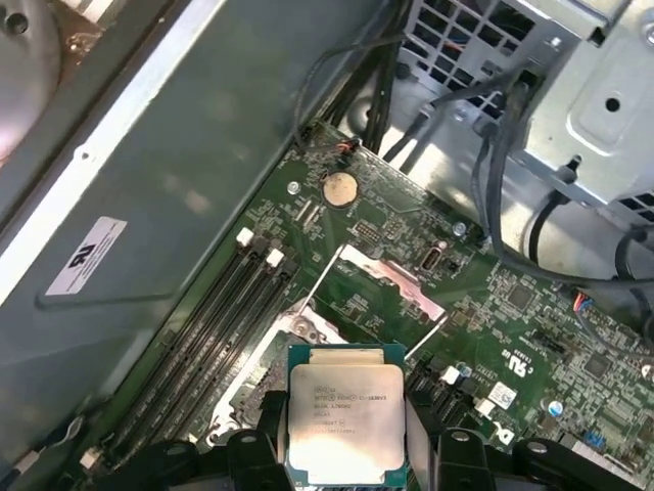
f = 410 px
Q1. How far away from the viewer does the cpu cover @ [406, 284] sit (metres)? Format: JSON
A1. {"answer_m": 0.238}

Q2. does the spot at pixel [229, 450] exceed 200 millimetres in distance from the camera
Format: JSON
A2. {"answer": false}

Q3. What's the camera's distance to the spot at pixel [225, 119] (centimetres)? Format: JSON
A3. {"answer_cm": 15.5}

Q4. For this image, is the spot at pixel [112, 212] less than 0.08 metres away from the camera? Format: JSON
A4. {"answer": false}

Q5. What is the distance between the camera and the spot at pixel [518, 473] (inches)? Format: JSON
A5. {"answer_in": 4.1}

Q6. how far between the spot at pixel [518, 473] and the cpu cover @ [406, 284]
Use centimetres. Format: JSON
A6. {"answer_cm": 13.9}

